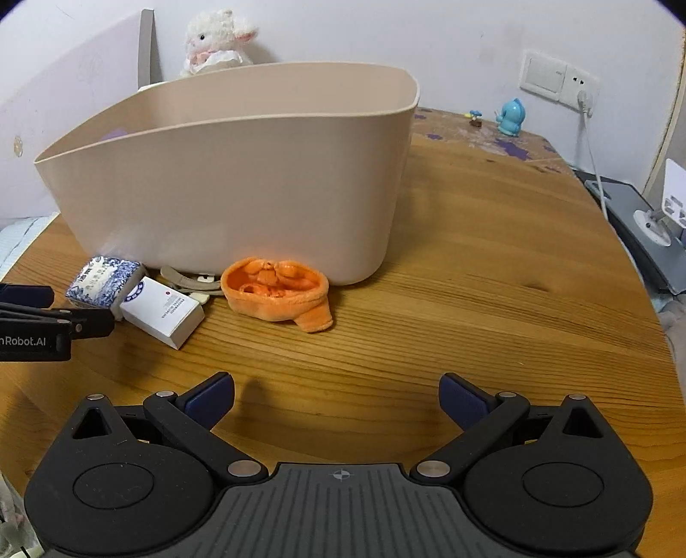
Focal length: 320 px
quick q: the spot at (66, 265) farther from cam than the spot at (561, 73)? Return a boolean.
False
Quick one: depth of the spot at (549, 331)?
Around 7.6 in
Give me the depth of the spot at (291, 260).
Around 7.4 in
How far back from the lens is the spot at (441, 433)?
Around 6.0 in
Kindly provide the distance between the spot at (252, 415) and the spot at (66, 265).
Around 10.6 in
